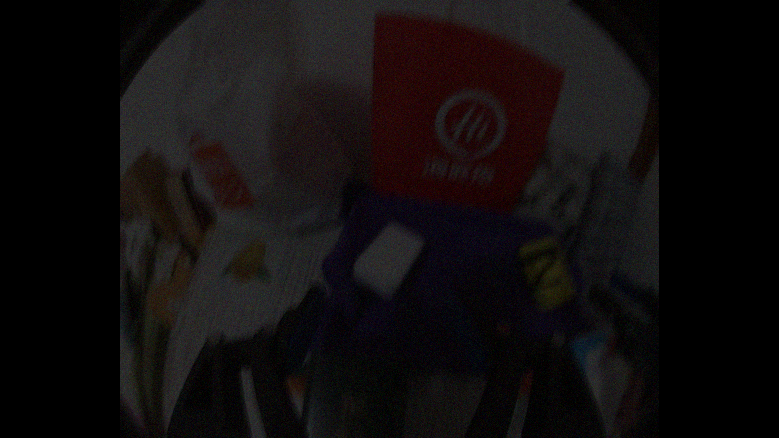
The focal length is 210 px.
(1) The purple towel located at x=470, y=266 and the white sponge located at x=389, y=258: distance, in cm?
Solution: 12.0cm
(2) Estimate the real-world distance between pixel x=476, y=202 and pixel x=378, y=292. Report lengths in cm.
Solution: 19.0cm
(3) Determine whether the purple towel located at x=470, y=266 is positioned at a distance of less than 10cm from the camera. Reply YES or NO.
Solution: NO
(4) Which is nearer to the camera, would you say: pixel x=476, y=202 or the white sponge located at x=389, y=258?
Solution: the white sponge located at x=389, y=258
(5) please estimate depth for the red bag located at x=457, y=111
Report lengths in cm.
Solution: 18.7cm
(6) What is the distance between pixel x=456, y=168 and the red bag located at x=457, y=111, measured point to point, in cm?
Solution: 7.6cm
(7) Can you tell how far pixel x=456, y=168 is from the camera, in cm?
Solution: 24.4cm
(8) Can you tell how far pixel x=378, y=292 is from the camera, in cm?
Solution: 21.6cm
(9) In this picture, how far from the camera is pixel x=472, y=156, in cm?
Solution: 22.6cm
